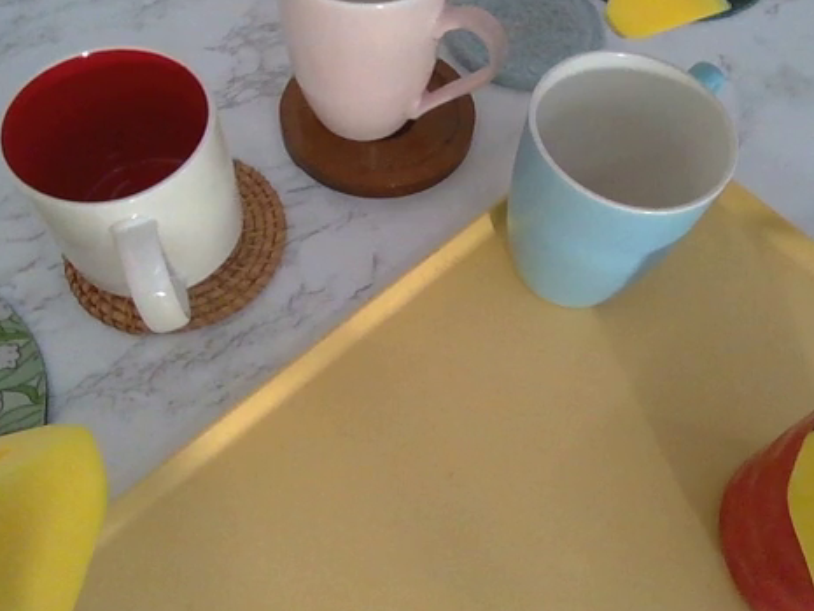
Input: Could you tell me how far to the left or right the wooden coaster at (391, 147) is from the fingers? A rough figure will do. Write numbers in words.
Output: Left three centimetres
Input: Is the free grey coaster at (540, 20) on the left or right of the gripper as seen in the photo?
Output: Right
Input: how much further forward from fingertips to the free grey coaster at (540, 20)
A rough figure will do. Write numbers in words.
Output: Thirty-nine centimetres
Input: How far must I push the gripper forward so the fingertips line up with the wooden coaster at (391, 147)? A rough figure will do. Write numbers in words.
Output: Twenty-eight centimetres
